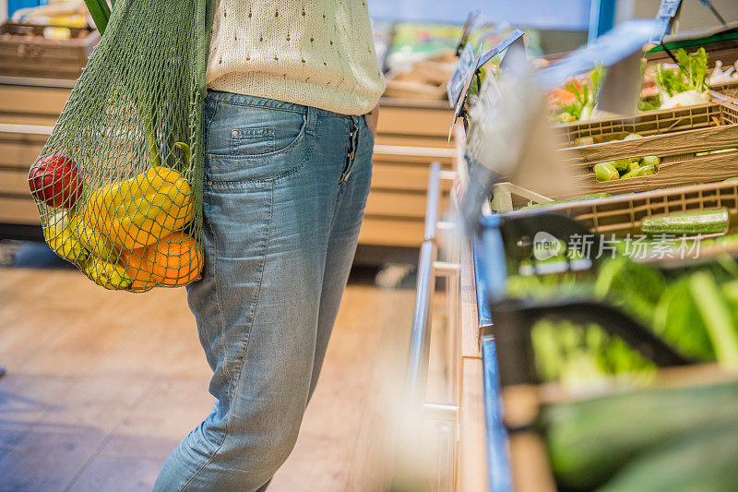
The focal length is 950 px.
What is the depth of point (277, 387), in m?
1.144
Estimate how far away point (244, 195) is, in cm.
110.6
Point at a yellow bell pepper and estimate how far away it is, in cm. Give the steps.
Pixel: (142, 206)
Edge pixels: (92, 226), (191, 187)
Size in the image = sqrt((191 - 92)**2 + (226 - 187)**2) = 106 px
Real size ~ 11.9 cm
Depth = focal length * real size / size in the image = 950 * 11.9 / 106 = 106.7 cm
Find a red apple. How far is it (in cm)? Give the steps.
Pixel: (55, 181)
Edge pixels: (34, 162), (77, 198)
Size in the image = sqrt((77 - 34)**2 + (198 - 162)**2) = 56 px
Real size ~ 6.3 cm
Depth = focal length * real size / size in the image = 950 * 6.3 / 56 = 106.9 cm
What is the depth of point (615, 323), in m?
0.866
